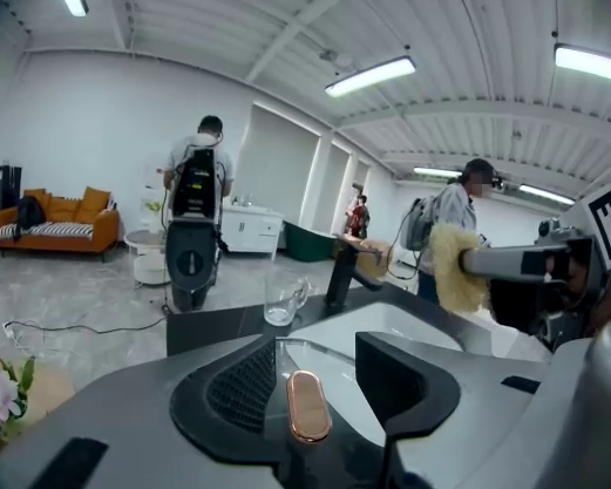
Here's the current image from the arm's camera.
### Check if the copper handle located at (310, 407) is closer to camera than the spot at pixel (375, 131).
yes

